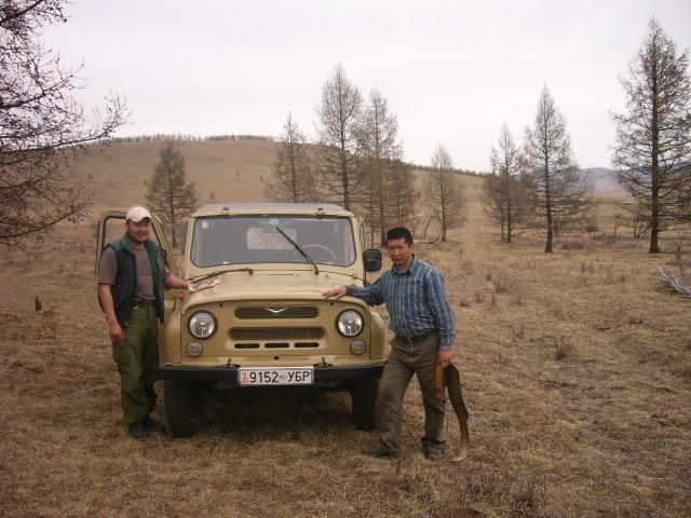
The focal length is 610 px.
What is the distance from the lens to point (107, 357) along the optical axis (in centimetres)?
829

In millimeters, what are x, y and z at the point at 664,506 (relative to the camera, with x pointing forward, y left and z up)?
(3908, -2058, -1598)

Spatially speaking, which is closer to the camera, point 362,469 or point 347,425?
point 362,469

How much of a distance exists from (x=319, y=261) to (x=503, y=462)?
94.4 inches

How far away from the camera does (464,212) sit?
54.2 metres

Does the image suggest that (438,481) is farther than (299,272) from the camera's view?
No

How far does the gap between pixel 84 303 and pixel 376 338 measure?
1055cm

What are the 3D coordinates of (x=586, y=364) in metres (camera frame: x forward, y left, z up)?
(8.27, -3.29, -1.44)

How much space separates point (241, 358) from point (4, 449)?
1.93m

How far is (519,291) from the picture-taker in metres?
16.4

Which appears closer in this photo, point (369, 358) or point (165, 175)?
point (369, 358)

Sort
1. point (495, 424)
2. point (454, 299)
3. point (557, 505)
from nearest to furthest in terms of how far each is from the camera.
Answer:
point (557, 505), point (495, 424), point (454, 299)

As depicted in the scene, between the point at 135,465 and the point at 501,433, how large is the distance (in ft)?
10.1

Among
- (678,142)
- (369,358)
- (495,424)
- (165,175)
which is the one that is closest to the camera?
(369,358)

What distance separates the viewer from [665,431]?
5.46 metres

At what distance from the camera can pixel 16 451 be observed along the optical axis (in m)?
4.60

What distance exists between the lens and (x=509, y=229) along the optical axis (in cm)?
3972

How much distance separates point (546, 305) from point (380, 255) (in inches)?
360

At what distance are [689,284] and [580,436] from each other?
38.0 feet

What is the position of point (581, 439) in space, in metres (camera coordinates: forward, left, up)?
(5.27, -2.05, -1.57)

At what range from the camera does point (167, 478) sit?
4.17 metres

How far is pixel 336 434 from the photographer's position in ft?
17.0

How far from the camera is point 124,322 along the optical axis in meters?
4.99
